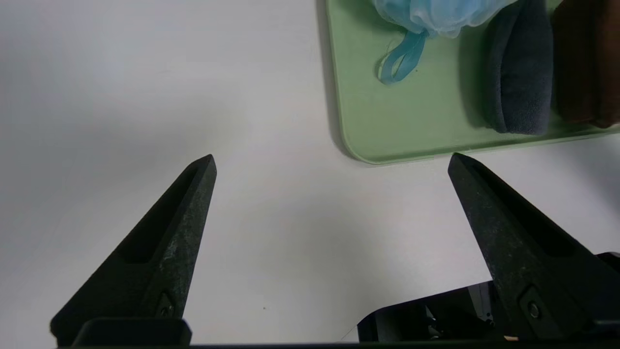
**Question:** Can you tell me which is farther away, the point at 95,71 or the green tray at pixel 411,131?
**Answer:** The green tray at pixel 411,131 sits farther back.

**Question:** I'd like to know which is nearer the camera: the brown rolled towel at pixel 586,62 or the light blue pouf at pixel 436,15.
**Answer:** The light blue pouf, it seems.

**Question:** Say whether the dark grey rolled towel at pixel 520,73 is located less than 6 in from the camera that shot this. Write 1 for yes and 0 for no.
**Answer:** 0

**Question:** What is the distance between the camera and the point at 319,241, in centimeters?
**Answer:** I'd say 29.2 cm.

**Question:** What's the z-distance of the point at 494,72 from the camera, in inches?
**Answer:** It's roughly 11.3 in from the lens.

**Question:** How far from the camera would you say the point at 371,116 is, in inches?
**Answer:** The point at 371,116 sits about 11.7 in away.

